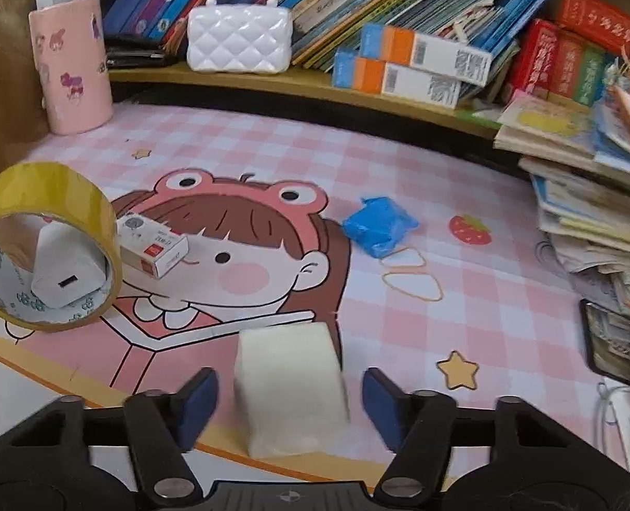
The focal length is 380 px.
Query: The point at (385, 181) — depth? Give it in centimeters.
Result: Depth: 33.7 centimeters.
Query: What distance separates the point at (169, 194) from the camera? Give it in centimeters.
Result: About 29.1 centimeters from the camera.
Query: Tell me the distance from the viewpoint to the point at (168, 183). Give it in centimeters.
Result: The point at (168, 183) sits about 30.2 centimeters away.
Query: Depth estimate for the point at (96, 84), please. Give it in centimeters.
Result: Its depth is about 36.2 centimeters.
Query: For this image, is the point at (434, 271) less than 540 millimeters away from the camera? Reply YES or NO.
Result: YES
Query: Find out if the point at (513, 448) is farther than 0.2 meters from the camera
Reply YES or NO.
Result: NO
